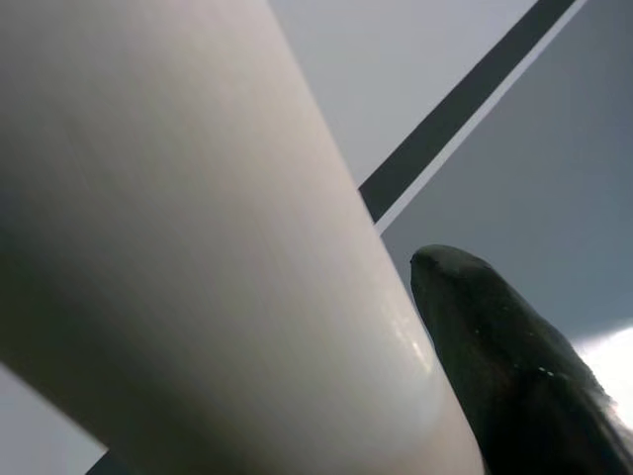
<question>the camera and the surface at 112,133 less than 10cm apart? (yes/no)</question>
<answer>yes</answer>
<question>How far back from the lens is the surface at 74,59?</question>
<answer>4.4cm</answer>
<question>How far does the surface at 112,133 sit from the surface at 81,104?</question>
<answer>0.4cm</answer>
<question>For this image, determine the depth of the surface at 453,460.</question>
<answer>6.0cm</answer>
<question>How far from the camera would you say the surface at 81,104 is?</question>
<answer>4.5cm</answer>
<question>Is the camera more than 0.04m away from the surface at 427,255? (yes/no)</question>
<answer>yes</answer>
